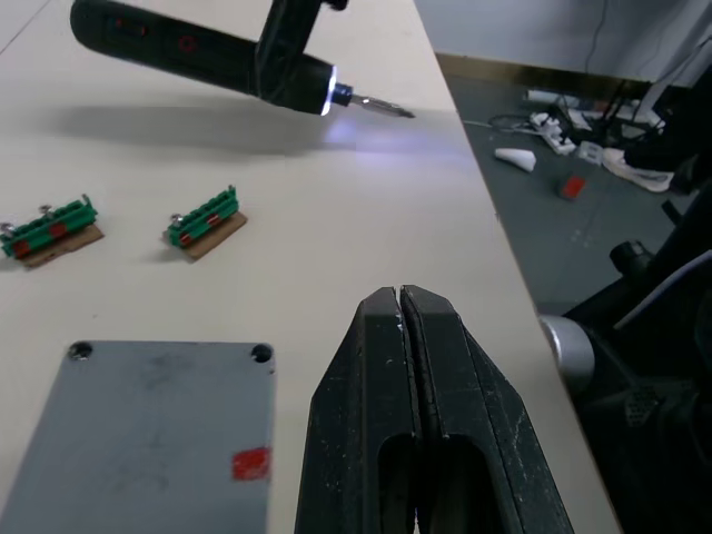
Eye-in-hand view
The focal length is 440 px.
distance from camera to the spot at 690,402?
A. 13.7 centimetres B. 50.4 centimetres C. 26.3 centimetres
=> C. 26.3 centimetres
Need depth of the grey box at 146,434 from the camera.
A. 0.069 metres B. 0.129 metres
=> B. 0.129 metres
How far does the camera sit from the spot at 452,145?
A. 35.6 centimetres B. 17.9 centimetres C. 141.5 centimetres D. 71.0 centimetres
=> A. 35.6 centimetres
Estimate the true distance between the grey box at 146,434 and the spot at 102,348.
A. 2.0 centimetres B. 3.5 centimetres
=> B. 3.5 centimetres
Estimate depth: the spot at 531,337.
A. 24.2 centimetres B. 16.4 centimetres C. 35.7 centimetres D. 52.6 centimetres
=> A. 24.2 centimetres
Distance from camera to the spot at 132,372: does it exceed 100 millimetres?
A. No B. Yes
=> B. Yes
